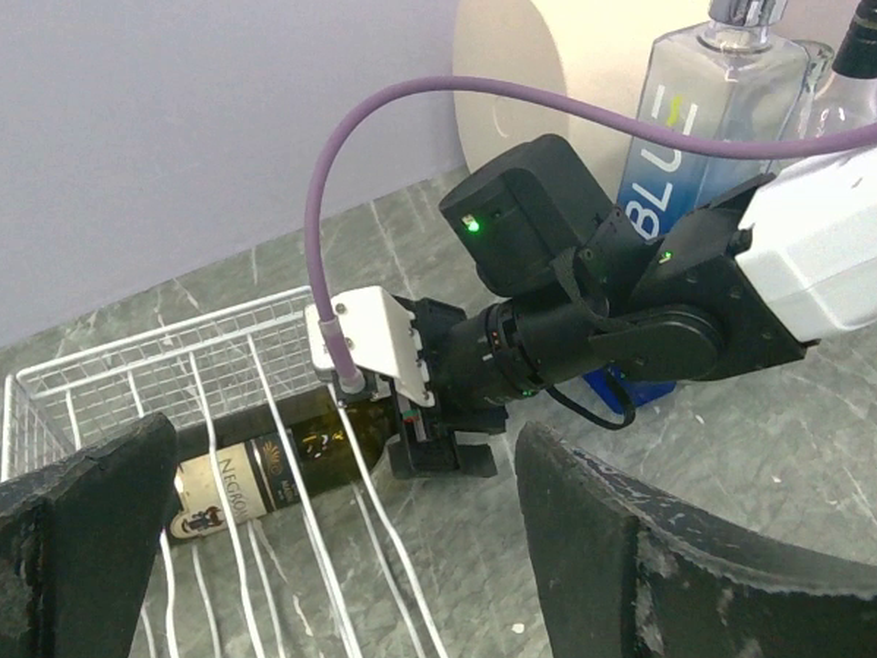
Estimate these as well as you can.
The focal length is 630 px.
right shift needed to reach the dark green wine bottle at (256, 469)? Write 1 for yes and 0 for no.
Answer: 0
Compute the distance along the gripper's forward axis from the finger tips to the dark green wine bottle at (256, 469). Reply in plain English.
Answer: I'd say 12.4 cm.
